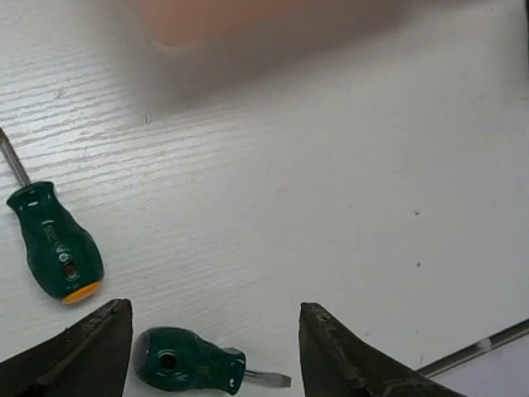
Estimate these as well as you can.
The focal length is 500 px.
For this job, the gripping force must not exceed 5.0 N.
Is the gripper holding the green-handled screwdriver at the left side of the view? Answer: No, the gripper is not holding the screwdriver at the left side of the view.
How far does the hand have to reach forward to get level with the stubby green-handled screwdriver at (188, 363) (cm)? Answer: 3.8
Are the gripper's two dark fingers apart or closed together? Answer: The gripper's two dark fingers are apart.
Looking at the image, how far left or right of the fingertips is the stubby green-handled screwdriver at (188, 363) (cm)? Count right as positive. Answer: -1.7
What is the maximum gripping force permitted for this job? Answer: 5.0 N
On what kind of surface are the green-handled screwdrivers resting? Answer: The green-handled screwdrivers are resting on a pale, whitish surface with a faint grain.
